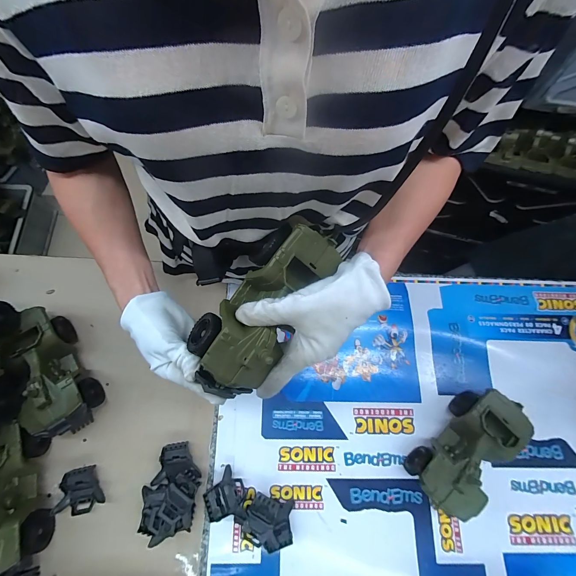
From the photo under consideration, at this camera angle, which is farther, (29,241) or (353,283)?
(29,241)

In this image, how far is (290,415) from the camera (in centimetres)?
47.7

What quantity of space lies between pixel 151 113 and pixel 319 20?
10.5 centimetres

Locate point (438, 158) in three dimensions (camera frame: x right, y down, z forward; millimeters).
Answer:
(158, -138, 312)

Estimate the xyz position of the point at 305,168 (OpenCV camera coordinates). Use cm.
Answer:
(1.2, -8.7, 21.2)

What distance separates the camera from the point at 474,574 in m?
0.437

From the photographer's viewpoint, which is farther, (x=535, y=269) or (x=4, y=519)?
(x=535, y=269)

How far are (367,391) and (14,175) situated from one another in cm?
148.2

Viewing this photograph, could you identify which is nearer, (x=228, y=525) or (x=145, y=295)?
(x=145, y=295)

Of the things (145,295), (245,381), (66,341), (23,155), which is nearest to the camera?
(245,381)

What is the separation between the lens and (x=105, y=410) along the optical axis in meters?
0.458

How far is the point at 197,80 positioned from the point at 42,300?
0.511 m

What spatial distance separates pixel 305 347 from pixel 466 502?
319 millimetres

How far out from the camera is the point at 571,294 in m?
0.559

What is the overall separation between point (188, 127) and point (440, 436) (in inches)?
20.75

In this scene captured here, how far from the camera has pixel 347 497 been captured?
0.450m

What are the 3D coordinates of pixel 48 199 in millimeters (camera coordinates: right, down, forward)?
(-1022, -379, 1229)

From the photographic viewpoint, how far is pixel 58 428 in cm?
39.6

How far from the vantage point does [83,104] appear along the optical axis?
0.635ft

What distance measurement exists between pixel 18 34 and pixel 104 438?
0.482m

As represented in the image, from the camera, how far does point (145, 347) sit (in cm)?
32.1

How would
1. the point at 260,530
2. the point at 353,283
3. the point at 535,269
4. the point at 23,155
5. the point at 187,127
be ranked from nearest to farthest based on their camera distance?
the point at 187,127, the point at 353,283, the point at 260,530, the point at 535,269, the point at 23,155

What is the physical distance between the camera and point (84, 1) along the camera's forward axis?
0.461ft
